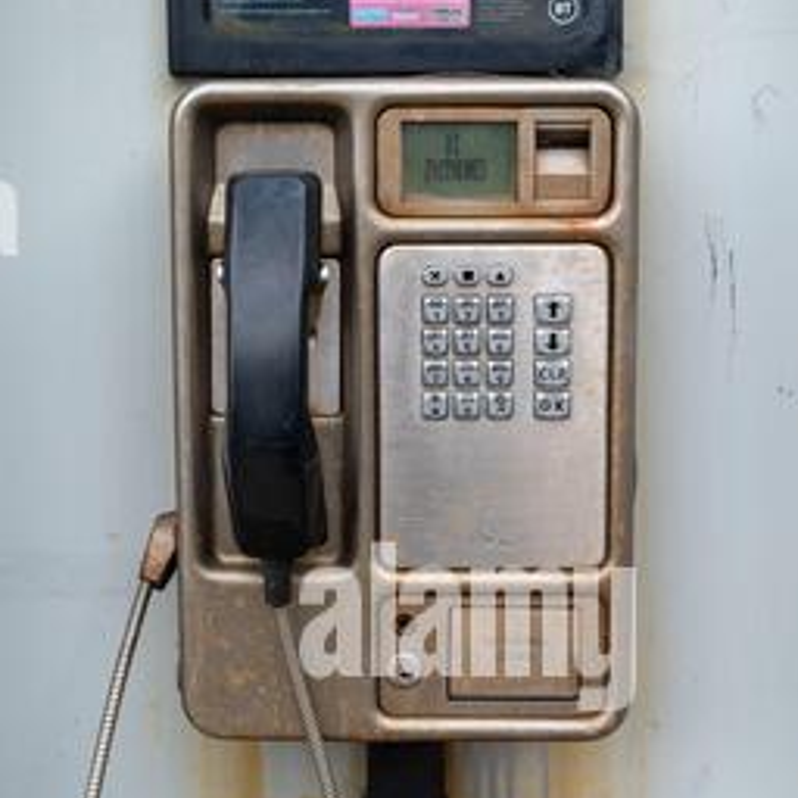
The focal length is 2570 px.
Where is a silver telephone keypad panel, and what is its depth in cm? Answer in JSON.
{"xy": [494, 406], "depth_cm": 157.3}
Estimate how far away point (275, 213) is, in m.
1.51
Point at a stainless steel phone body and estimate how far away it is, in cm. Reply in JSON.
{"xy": [425, 413], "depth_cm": 157.4}
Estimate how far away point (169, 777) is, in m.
1.78
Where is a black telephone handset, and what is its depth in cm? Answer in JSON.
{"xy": [272, 372], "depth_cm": 150.2}
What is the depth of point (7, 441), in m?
1.74
